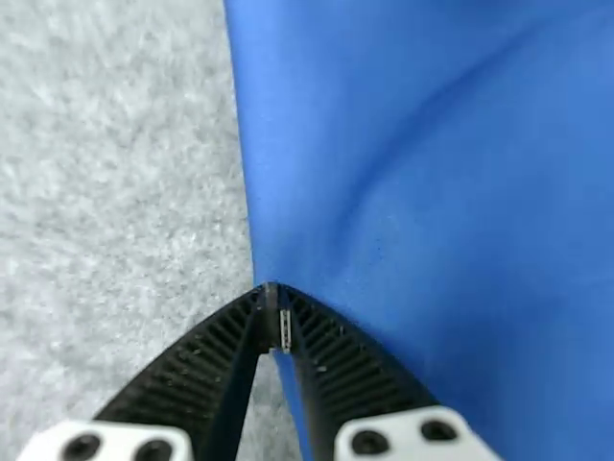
<question>How far off is point column 140, row 383 from the blue shirt at column 433, row 192? Tell me briefly.</question>
<answer>About 9.0 centimeters.</answer>
<question>Along the viewing direction, how far away is the blue shirt at column 433, row 192? Tell me briefly.</question>
<answer>Estimated at 12.6 centimeters.</answer>
<question>distance camera point column 336, row 269
Tell me briefly.</question>
<answer>I'd say 12.6 centimeters.</answer>
<question>Give me the range from the camera to point column 285, row 133. Tell me briefly.</question>
<answer>Approximately 11.9 centimeters.</answer>
<question>camera to point column 437, row 51 distance pls
Tell me briefly.</question>
<answer>11.9 centimeters from the camera.</answer>
